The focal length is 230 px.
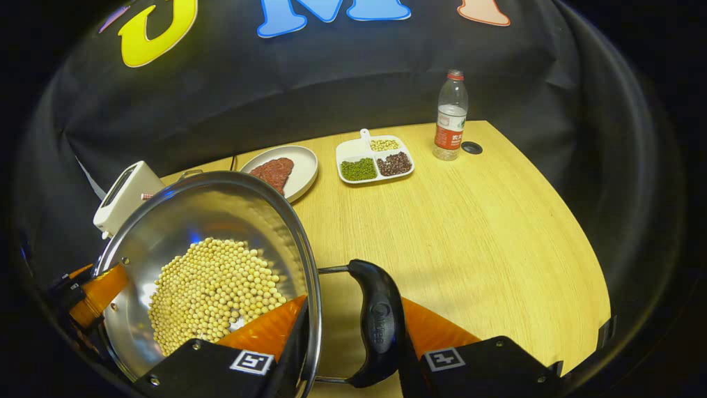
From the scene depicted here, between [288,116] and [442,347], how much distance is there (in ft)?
1.962

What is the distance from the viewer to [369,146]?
1.678 feet

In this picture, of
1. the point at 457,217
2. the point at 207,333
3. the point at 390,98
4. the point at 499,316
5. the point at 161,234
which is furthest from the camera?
the point at 390,98

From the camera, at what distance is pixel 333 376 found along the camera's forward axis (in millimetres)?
197

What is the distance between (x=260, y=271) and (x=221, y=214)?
8.1 cm

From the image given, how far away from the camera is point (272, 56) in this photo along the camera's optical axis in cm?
38.5

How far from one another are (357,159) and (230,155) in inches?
15.88

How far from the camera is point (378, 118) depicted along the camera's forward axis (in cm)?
57.0

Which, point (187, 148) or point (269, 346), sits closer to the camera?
point (269, 346)

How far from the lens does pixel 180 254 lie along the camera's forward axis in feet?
0.644

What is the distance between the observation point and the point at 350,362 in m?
0.211

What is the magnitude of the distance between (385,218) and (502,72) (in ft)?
1.909

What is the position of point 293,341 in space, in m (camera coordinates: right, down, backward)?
(-0.026, 0.073, -0.079)

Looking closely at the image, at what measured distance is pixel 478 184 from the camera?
1.323ft

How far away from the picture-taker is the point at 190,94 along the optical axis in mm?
401

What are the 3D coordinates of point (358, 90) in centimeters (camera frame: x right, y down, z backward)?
(1.5, -30.6, -49.5)

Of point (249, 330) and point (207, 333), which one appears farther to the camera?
point (207, 333)
